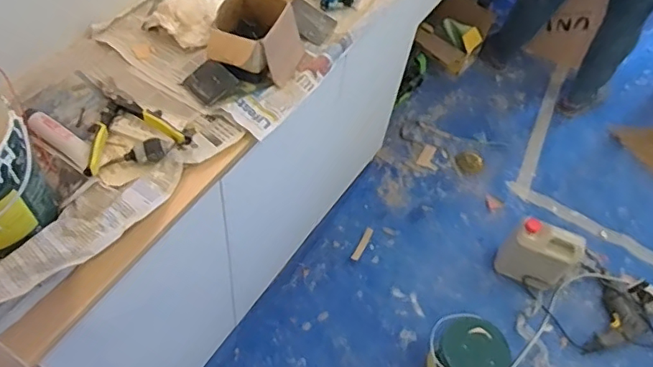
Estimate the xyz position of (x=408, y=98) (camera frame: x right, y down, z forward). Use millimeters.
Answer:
(333, -351, 2271)

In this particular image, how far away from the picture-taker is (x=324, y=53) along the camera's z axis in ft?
3.44

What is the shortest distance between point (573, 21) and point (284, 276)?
1678 millimetres

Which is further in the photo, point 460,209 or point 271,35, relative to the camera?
point 460,209

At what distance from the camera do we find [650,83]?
253.5 cm

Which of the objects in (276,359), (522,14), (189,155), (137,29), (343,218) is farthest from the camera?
(522,14)

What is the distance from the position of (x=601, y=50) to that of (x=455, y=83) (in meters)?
0.54

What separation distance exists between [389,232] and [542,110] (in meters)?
0.94

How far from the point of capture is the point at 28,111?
856mm

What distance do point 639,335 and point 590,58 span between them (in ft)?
3.26

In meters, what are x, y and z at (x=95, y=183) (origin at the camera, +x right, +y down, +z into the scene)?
(-0.360, 0.000, 0.805)

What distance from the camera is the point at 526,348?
1.70 meters

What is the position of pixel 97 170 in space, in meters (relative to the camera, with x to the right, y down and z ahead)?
(-0.363, -0.020, 0.821)

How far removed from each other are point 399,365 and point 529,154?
1037 mm

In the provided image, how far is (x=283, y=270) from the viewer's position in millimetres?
1731

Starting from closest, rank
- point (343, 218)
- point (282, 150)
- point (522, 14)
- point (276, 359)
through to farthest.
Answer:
point (282, 150), point (276, 359), point (343, 218), point (522, 14)

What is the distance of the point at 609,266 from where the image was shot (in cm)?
188.9

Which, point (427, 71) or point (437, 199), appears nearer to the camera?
point (437, 199)

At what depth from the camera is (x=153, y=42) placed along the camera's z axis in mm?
1025

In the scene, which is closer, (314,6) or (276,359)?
(314,6)

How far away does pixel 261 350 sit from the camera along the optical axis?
1.59 meters

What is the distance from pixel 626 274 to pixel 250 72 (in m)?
1.50

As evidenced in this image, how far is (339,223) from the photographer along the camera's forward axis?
1884 mm
